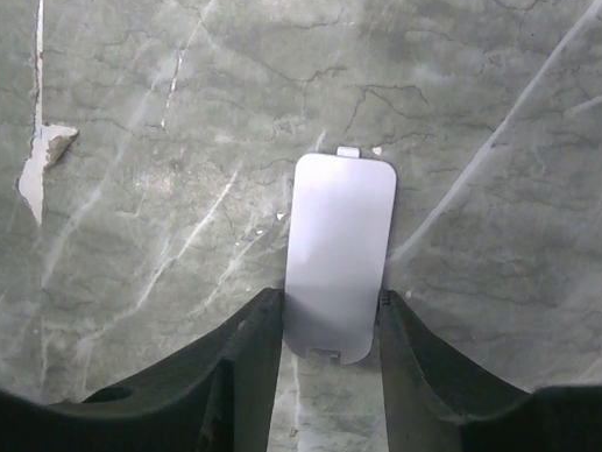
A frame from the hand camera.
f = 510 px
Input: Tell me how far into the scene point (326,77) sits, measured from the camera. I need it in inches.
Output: 5 in
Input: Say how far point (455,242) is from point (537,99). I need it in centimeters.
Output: 4 cm
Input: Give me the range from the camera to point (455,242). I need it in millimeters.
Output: 142 mm
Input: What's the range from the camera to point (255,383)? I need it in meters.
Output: 0.10 m
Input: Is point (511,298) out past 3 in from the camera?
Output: Yes
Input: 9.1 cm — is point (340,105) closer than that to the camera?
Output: No
